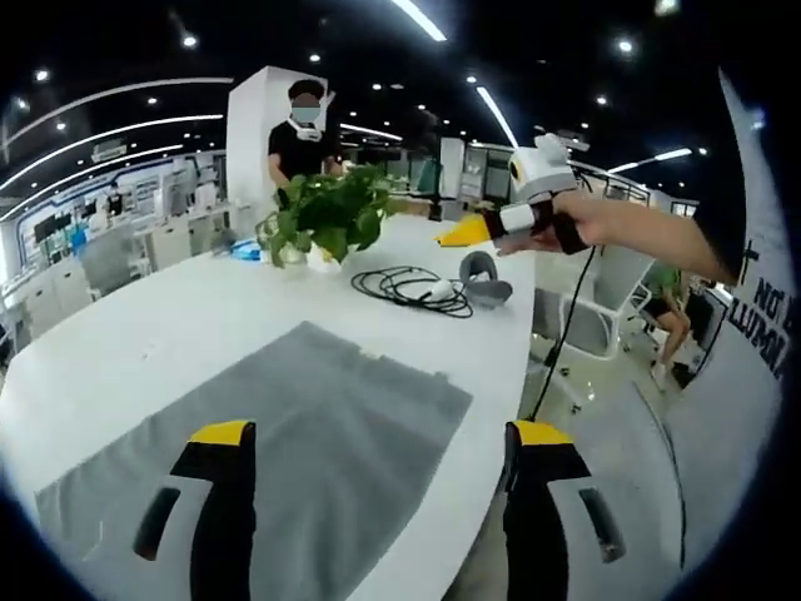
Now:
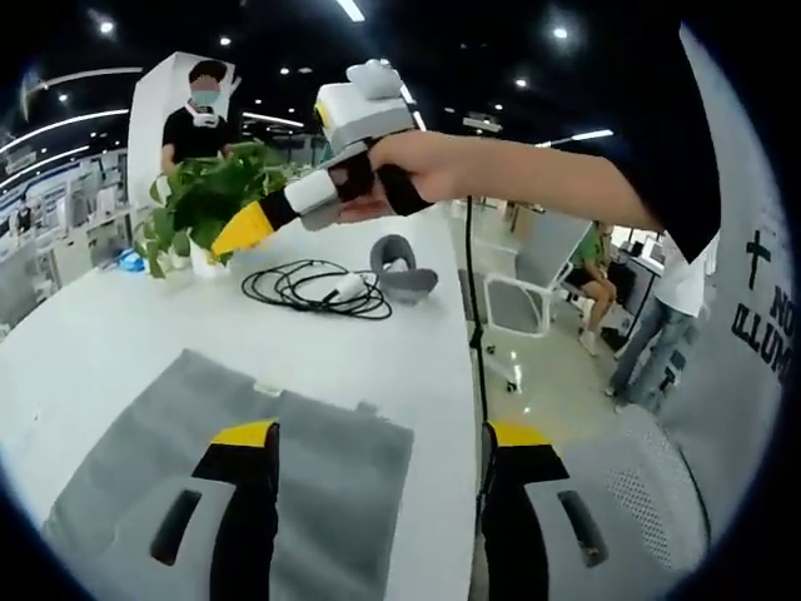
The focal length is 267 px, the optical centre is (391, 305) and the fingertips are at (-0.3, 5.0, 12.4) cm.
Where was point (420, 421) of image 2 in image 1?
[480, 389]
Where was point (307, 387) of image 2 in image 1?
[400, 356]
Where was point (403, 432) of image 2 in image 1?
[465, 395]
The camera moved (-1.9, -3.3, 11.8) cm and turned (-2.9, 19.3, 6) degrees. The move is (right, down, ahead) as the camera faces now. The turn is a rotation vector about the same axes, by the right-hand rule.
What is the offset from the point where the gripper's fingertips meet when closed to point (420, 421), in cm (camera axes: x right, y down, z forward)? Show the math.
Match in image 1: (480, 389)
Lens distortion: small
Corrected for the turn = (480, 389) rotated by (2.9, -19.3, -6) degrees = (393, 366)
Shift in y = 366 - 421 = -55 px
Pixels from centre = 366 - 305 = 61 px
Depth = (focal length × move down - pixels from centre × move ahead) / shift = (267 × (-3.3) - 61 × 11.8) / (-55) = (-881.1 - 719.8) / (-55) = -1600.9 / (-55) = 29.1 cm
Right of the camera ≈ 3.4 cm
Down from the camera ≈ 13.7 cm
Offset = (right, down, depth) - fingertips = (3.4, 13.7, 29.1) - (-0.3, 5.0, 12.4) = (3.7, 8.7, 16.7) cm
Between the fingers? no
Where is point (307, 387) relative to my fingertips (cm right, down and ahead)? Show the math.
Match in image 1: (400, 356)
Lens distortion: too large to triangulate
Estimated depth ≈ 30.6 cm
Right of the camera ≈ -10.4 cm
Down from the camera ≈ 10.1 cm
Offset = (right, down, depth) - fingertips = (-10.4, 10.1, 30.6) - (-0.3, 5.0, 12.4) = (-10.1, 5.1, 18.2) cm
Between the fingers? no
